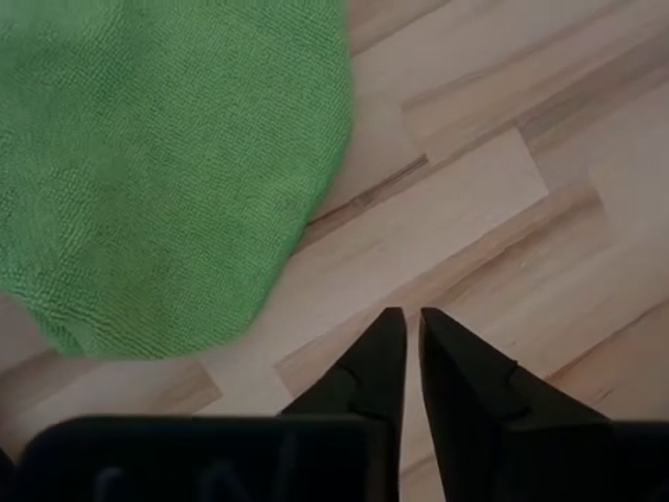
The green cloth at (134, 154) has a depth from the camera of 21 cm.
The vector from the point at (512, 347) to the green cloth at (134, 154) has a length of 22 cm.
A straight line from the point at (452, 246) to the point at (300, 145) would be 10 cm long.
Looking through the camera, the point at (56, 307) is about 17 cm away.
The point at (512, 347) lies at roughly 25 cm from the camera.
From the viewpoint of this photo, the point at (378, 173) is 23 cm away.
From the viewpoint of this photo, the point at (593, 318) is 25 cm away.
